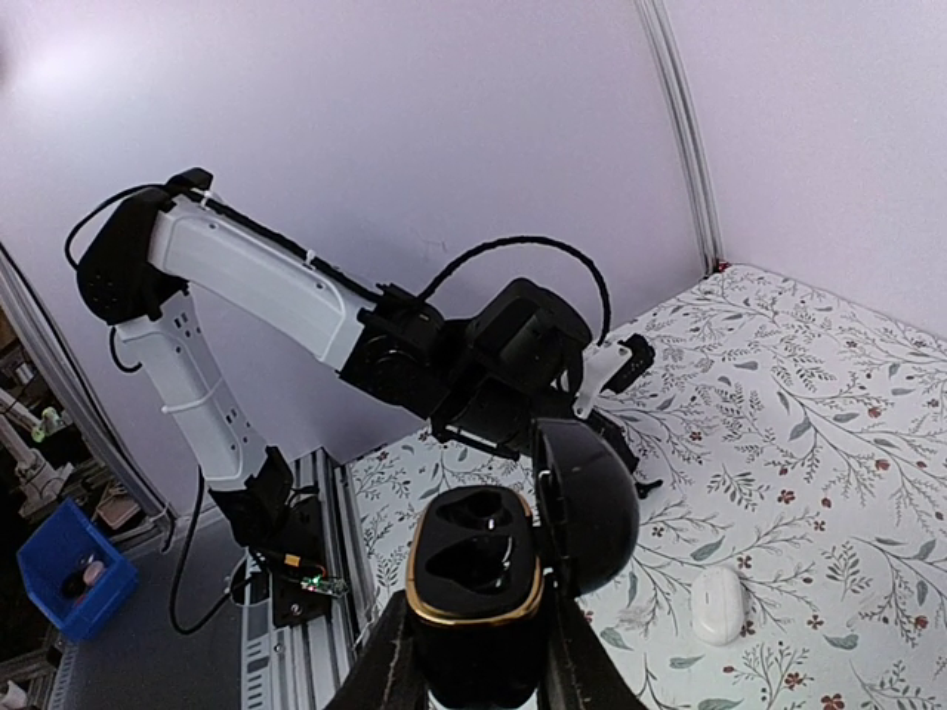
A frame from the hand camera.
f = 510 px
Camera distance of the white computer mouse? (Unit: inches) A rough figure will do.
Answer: roughly 12 inches
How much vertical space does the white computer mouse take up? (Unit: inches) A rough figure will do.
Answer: roughly 1 inch
